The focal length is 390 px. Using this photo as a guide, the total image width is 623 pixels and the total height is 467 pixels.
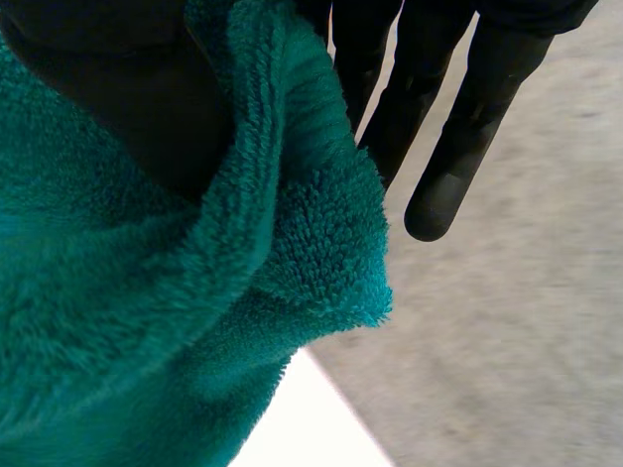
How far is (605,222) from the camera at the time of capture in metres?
0.556

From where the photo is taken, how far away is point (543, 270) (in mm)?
577

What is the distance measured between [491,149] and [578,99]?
13.8 centimetres

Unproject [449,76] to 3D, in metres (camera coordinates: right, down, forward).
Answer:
(0.229, -0.259, 0.643)

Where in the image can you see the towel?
[142, 331]

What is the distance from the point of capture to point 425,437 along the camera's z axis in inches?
24.08

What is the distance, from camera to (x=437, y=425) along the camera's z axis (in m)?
0.607

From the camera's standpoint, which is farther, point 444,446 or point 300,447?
point 444,446

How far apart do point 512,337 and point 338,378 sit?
28.0cm

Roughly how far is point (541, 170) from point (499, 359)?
0.292 metres

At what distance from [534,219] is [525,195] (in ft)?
0.125

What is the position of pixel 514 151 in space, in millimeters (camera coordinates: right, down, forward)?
(313, -127, 602)

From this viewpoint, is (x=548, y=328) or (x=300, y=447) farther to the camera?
(x=548, y=328)

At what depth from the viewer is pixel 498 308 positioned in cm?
59.2

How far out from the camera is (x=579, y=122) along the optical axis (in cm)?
57.6

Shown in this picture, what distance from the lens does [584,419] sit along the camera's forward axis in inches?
21.51

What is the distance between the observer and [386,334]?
2.110 ft
